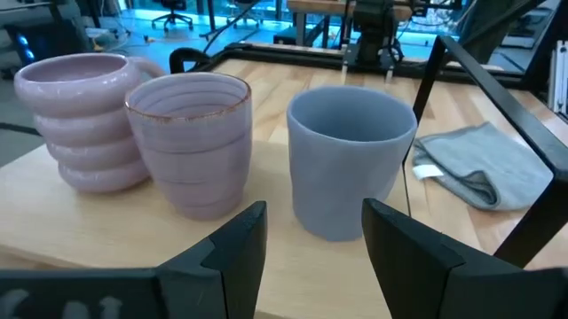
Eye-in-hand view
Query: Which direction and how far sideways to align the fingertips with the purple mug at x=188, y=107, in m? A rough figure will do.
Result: Left: 0.09 meters
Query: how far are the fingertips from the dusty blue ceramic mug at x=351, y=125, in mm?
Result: Approximately 151 millimeters
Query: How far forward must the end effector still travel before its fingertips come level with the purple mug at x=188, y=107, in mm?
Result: Approximately 149 millimeters
